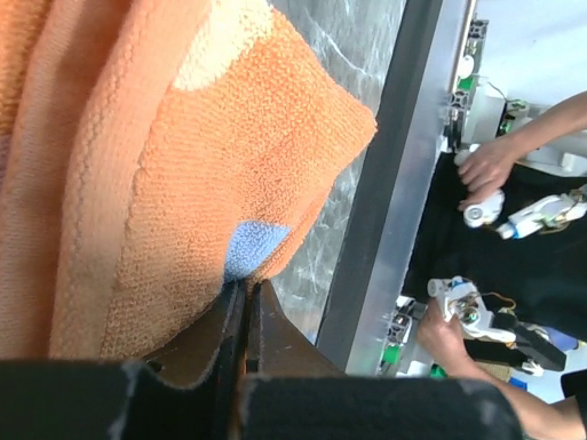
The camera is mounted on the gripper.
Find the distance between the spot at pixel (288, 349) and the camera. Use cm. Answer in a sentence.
From the lens, the spot at pixel (288, 349) is about 8.6 centimeters away.
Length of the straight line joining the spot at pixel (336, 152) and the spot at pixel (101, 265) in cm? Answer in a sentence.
Going straight from the spot at pixel (336, 152) to the spot at pixel (101, 265) covers 7.2 centimeters.
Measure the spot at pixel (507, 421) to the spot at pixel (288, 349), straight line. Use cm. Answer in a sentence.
The direct distance between the spot at pixel (507, 421) and the spot at pixel (288, 349) works out to 5.6 centimeters.
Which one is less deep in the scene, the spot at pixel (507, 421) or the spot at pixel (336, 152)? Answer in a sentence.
When the spot at pixel (507, 421) and the spot at pixel (336, 152) are compared by distance to the camera, the closer is the spot at pixel (507, 421).
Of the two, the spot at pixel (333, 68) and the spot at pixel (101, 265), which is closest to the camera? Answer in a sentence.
Of the spot at pixel (333, 68) and the spot at pixel (101, 265), nearest the camera position is the spot at pixel (101, 265).
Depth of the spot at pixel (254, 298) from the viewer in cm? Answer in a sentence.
The spot at pixel (254, 298) sits 12.0 centimeters from the camera.
